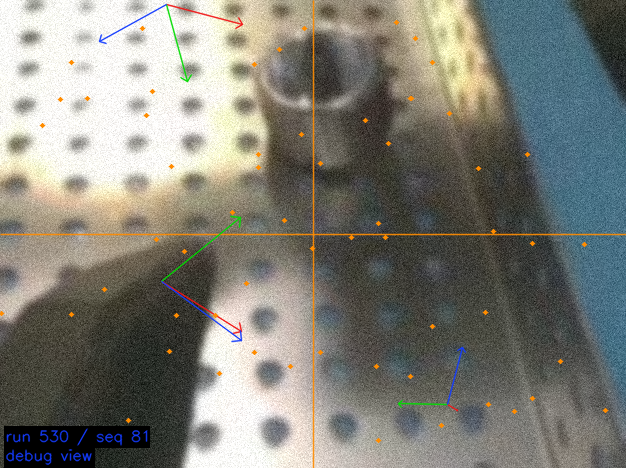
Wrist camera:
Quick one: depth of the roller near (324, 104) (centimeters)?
25.6 centimeters.

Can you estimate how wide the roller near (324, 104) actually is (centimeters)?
3.3 centimeters.

